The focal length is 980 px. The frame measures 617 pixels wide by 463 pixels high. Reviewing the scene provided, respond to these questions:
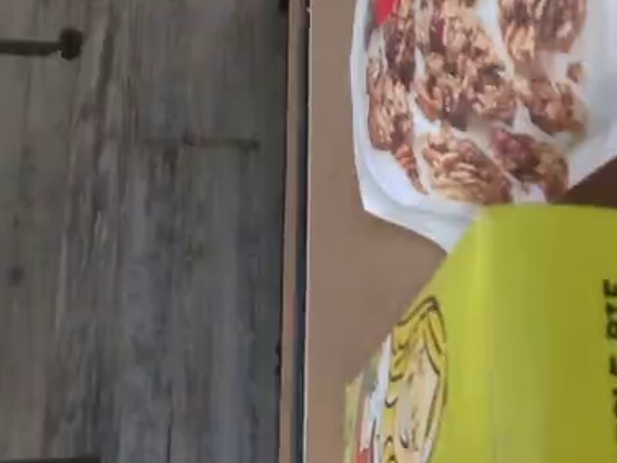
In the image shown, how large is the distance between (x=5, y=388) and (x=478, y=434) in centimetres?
93.8

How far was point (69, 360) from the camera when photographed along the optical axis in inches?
40.40

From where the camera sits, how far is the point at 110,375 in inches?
40.26

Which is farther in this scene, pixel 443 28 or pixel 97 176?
pixel 97 176

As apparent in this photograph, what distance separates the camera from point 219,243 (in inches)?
42.36

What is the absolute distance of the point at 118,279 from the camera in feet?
3.47

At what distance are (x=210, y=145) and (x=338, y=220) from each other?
2.683 feet

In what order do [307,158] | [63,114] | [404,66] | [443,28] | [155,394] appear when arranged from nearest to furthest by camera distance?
[443,28] → [404,66] → [307,158] → [155,394] → [63,114]

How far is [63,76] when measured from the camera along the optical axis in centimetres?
113.9

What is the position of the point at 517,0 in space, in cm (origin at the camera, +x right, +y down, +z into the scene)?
(4.5, -4.9, 20.9)

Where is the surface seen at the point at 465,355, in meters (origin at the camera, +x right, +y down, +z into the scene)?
(0.024, 0.019, 0.152)

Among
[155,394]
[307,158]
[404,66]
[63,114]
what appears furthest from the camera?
[63,114]

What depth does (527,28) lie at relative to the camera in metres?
0.21

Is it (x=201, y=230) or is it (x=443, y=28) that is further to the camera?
(x=201, y=230)

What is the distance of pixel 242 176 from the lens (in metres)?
1.10

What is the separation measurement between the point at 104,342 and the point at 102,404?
0.06m

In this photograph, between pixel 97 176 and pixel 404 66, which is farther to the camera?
pixel 97 176

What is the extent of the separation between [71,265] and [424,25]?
862 millimetres

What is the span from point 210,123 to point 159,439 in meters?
0.35

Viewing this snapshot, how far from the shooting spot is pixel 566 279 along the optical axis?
14.6 cm

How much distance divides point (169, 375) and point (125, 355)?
0.162ft

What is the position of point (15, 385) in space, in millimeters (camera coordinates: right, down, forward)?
(-289, 153, 1016)

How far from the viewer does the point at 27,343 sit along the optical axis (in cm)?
103.1
